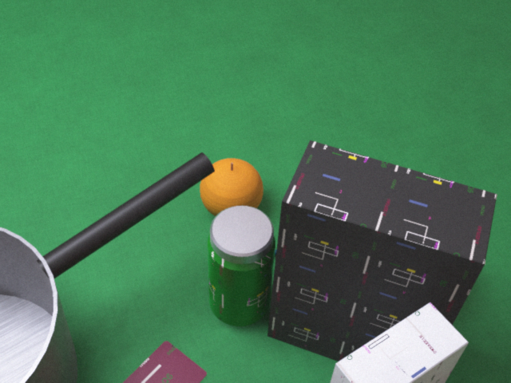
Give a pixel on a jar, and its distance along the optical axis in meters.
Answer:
[240, 265], 0.567 meters

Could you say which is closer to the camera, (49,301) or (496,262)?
(49,301)

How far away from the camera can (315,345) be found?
2.031 feet

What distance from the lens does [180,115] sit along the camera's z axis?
0.842 m

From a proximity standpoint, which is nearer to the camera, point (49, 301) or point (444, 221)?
point (444, 221)

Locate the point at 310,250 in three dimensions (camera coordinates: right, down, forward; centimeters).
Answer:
(4.3, 4.6, 51.6)

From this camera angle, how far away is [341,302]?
553mm

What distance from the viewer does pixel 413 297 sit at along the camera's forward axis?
511 millimetres

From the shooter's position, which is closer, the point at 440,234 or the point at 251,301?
the point at 440,234

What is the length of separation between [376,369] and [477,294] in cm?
29.8

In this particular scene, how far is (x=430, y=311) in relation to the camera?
0.456 meters

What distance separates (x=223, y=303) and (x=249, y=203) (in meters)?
0.125

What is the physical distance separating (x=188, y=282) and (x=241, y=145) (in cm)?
20.6

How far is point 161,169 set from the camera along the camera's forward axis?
2.558 ft

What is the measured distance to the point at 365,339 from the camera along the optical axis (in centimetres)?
58.1

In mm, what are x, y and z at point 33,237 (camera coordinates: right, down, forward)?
(-240, 49, 708)

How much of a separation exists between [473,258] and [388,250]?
6.0 cm

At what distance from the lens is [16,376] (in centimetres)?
60.1
